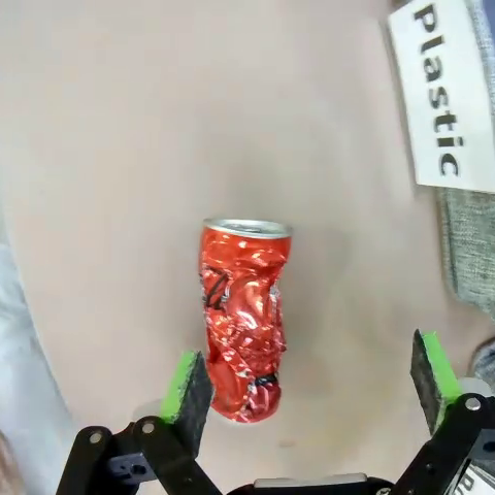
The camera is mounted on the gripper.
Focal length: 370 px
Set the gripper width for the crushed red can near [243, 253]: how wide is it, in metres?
My estimate is 0.043 metres.
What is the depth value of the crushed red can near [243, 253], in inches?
The depth is 7.4 inches.
